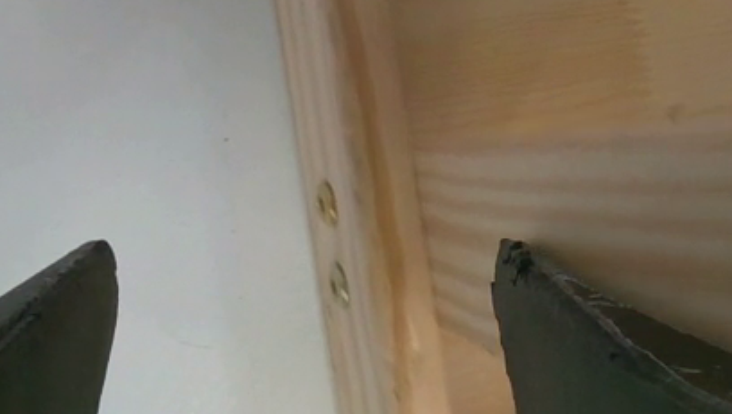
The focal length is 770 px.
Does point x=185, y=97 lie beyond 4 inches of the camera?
Yes.
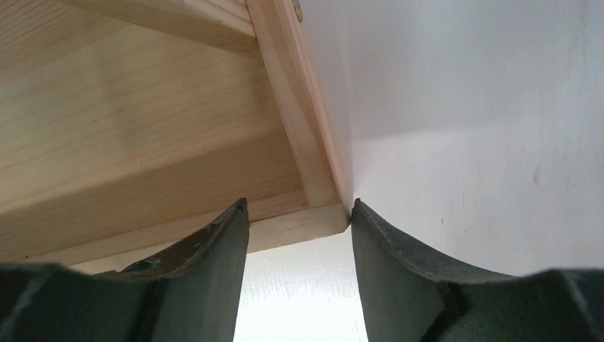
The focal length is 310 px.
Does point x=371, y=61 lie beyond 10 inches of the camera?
No.
